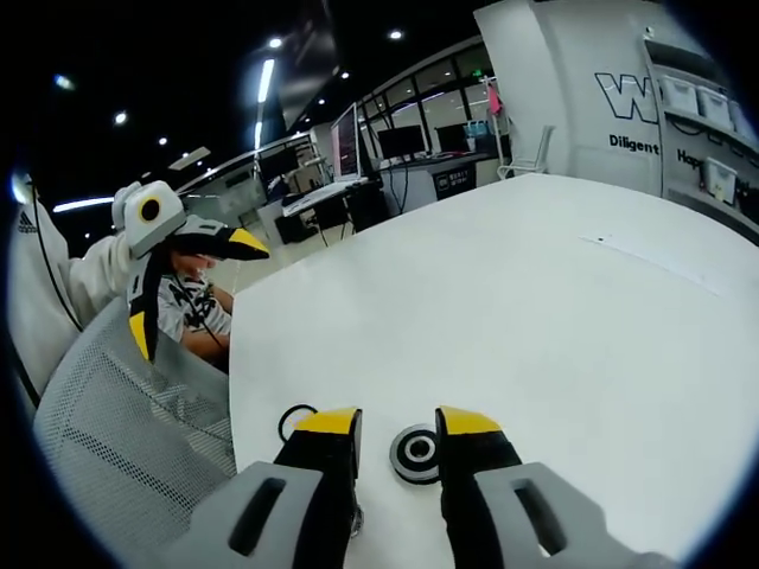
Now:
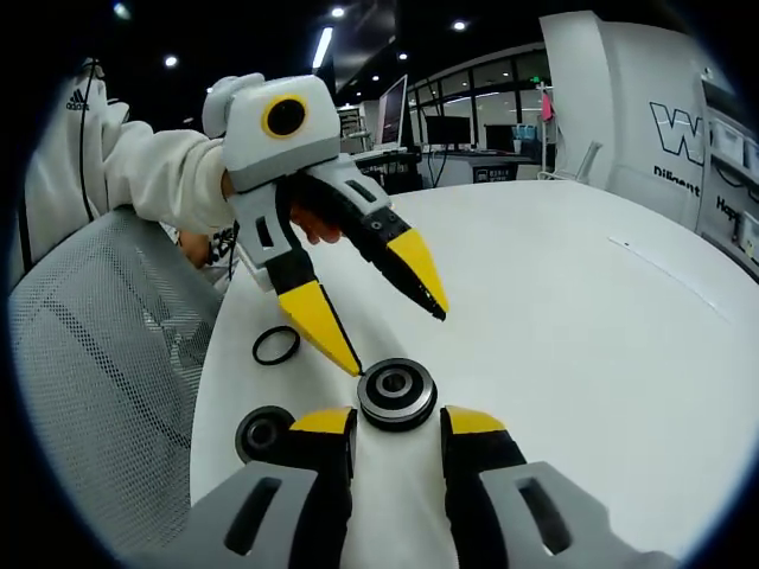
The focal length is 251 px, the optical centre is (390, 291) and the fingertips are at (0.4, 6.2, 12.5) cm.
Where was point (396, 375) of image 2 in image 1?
[422, 441]
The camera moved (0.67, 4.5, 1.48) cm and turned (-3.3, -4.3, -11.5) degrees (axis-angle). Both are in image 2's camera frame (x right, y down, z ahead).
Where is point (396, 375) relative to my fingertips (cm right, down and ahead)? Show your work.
Same point in image 1: (422, 441)
Lens distortion: too large to triangulate
Estimated depth ≈ 13.3 cm
Right of the camera ≈ 0.3 cm
Down from the camera ≈ 4.6 cm
Offset = (right, down, depth) − fingertips = (0.3, 4.6, 13.3) − (0.4, 6.2, 12.5) = (-0.1, -1.6, 0.8) cm
Would the fingertips close on that exact spot? maybe
